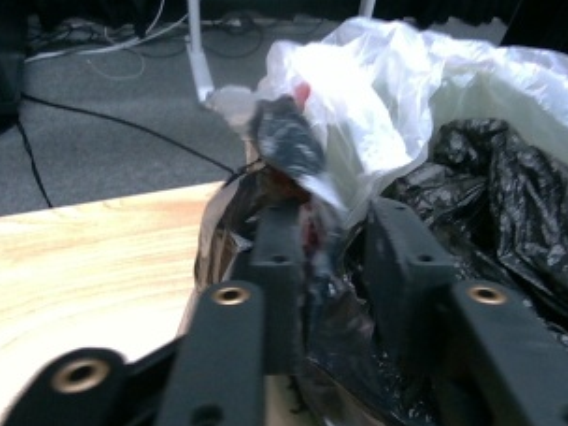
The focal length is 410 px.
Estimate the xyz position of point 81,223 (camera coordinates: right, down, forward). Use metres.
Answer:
(-0.174, 0.009, 0.352)

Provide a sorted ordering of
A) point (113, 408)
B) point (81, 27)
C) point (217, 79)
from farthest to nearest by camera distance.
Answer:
point (81, 27), point (217, 79), point (113, 408)

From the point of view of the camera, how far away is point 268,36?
6.182ft

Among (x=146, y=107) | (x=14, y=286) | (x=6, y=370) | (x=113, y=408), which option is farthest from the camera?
(x=146, y=107)

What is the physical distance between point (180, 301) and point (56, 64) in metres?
1.62

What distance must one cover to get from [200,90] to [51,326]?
1.33 m

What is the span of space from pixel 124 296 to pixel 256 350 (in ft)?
0.94

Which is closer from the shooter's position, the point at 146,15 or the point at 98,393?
the point at 98,393

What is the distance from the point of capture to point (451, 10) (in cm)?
222.5

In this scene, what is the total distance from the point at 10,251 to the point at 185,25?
1.66m

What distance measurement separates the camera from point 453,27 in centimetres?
227.5

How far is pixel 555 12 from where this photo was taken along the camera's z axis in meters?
1.35

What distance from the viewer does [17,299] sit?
0.30m

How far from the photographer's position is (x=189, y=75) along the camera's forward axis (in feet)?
5.28

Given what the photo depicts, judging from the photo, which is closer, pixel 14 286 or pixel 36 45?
pixel 14 286

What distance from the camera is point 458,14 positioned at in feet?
7.38

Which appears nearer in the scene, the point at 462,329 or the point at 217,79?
the point at 462,329

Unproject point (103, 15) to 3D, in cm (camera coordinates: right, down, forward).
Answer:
(-75.8, -83.0, 170.8)

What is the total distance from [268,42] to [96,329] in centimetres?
178.1

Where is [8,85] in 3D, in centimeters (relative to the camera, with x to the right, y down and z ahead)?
(-83.0, -38.6, 122.9)

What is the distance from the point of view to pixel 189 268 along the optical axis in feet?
1.10

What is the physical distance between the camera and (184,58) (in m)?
1.68

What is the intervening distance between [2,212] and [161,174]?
1.407ft
